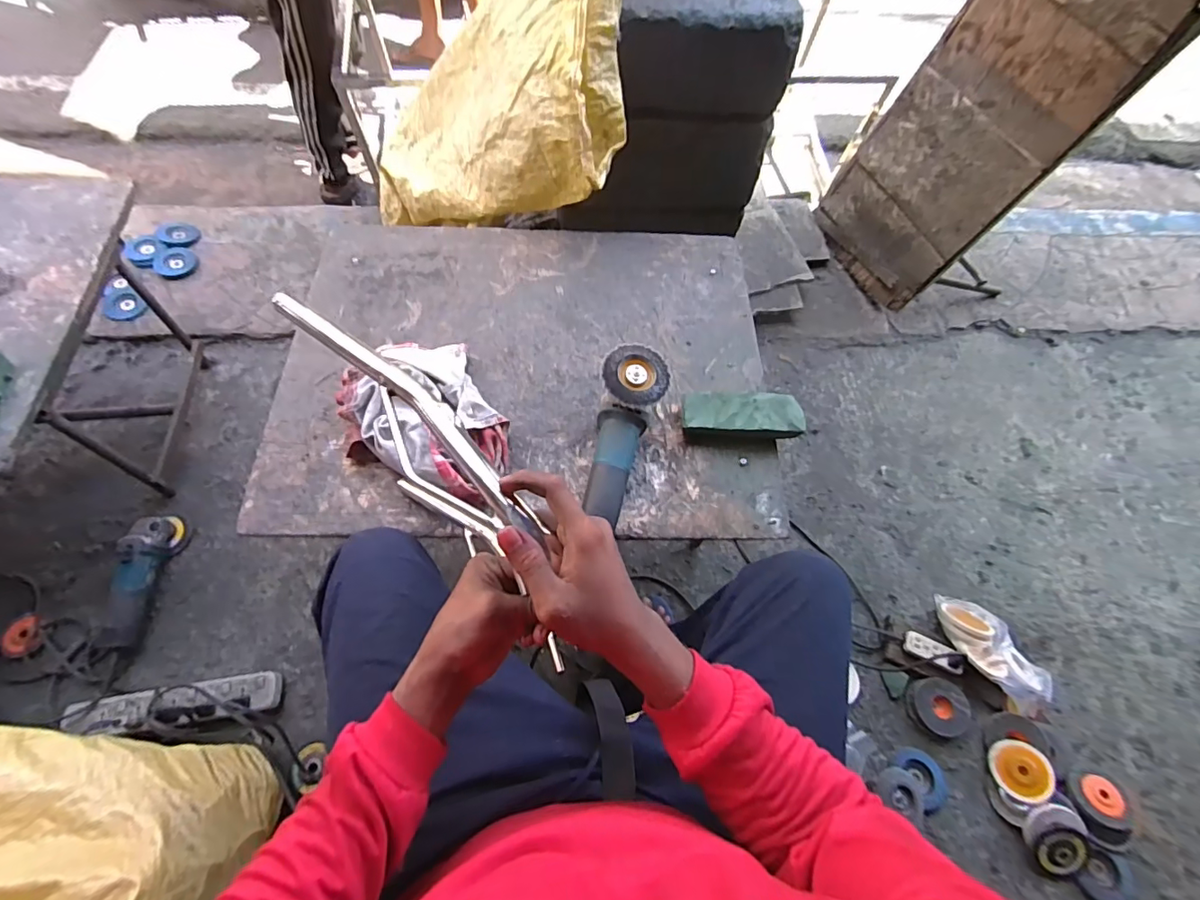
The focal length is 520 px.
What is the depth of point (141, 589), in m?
0.97
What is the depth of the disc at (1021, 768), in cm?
94.7
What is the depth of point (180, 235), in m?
1.44
